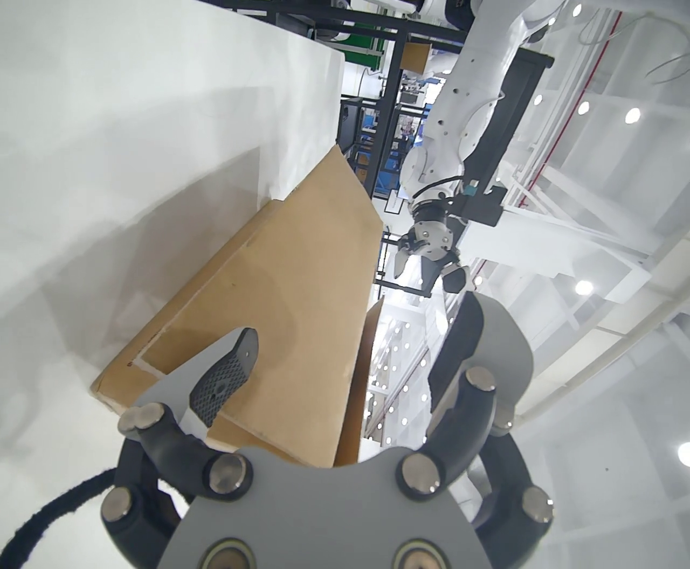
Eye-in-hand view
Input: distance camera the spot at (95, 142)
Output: ~130 mm
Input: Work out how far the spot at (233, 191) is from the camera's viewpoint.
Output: ~278 mm
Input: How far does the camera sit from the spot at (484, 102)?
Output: ~369 mm
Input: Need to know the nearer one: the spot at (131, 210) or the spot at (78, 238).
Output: the spot at (78, 238)
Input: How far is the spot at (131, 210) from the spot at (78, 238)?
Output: ~38 mm
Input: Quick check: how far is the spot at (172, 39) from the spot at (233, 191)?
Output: ~139 mm
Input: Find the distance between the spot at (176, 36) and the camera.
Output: ~155 mm
